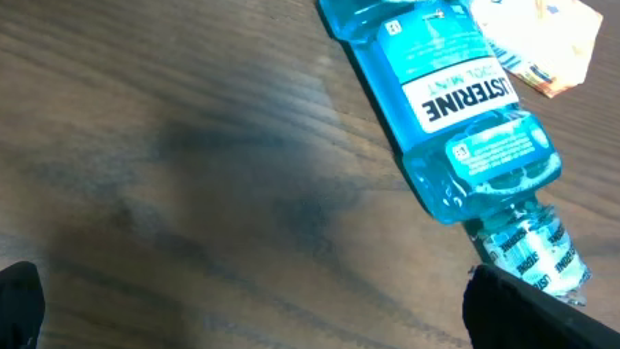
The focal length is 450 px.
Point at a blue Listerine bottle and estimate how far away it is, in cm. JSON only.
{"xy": [480, 155], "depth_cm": 18.9}
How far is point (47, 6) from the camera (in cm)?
20.9
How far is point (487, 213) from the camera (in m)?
0.199
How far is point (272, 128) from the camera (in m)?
0.211
